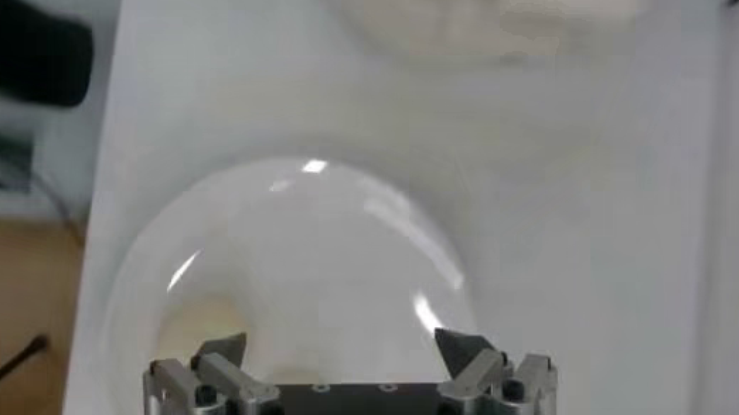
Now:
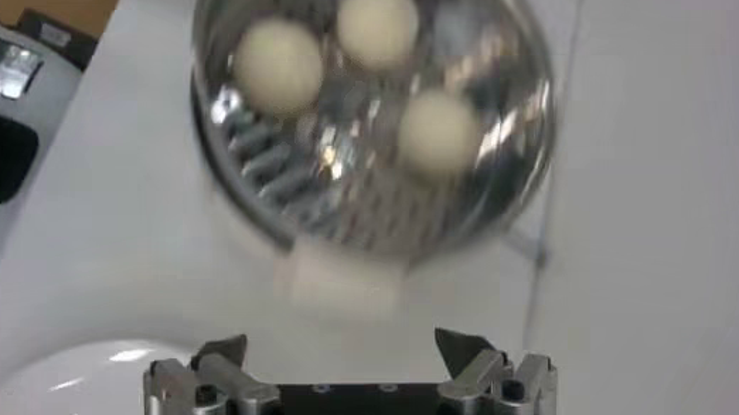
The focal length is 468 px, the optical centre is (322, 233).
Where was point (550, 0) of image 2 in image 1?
out of view
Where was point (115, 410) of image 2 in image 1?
[272, 243]
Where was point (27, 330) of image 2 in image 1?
[158, 173]
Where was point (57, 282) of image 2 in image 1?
[176, 116]
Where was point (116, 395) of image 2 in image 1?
[270, 228]
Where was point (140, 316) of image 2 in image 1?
[274, 141]
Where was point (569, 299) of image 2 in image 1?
out of view
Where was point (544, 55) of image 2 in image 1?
out of view
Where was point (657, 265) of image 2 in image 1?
out of view
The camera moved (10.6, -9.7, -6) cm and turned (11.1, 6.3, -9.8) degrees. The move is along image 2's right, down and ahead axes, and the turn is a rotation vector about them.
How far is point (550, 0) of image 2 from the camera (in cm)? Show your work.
Match in image 1: out of view, so can't triangulate
Estimated depth ≈ 69.8 cm
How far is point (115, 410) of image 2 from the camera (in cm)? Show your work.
Match in image 1: (272, 243)
Lens distortion: small
Corrected for the turn = (272, 243) rotated by (-11.1, -6.3, 9.8) degrees = (209, 322)
Disparity in x = 209 − 115 = 94 px
Pixels from centre = 209 − 322 = -113 px
Depth = (focal length × move right − pixels from centre × move ahead) / disparity = (468 × 10.6 − (-113) × (-6)) / 94 = (4960.8 − 678) / 94 = 4282.8 / 94 = 45.6 cm
